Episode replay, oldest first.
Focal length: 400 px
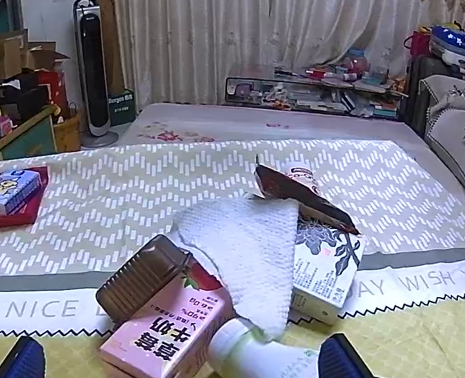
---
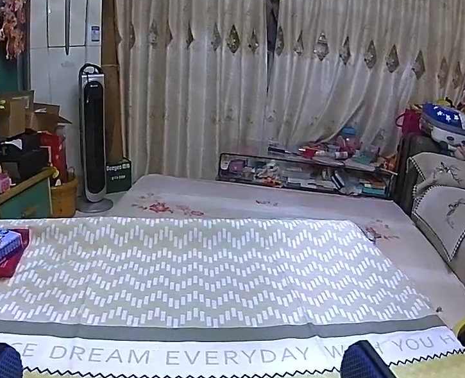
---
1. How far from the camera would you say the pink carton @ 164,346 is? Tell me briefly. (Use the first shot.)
Estimated at 0.22 m.
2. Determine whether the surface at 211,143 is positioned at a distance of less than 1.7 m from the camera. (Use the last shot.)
No.
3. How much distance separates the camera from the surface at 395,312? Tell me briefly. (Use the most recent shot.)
It's 0.44 m away.
